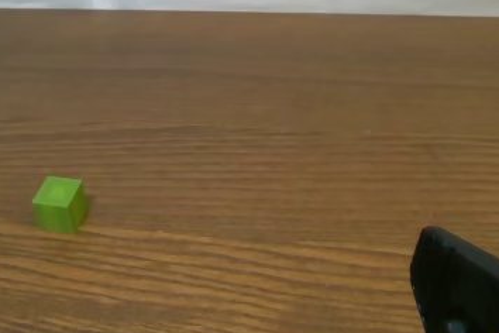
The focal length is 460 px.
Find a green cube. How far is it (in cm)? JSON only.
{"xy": [59, 203], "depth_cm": 31.3}
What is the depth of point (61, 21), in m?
0.623
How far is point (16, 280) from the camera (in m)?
0.288
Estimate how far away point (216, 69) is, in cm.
50.4
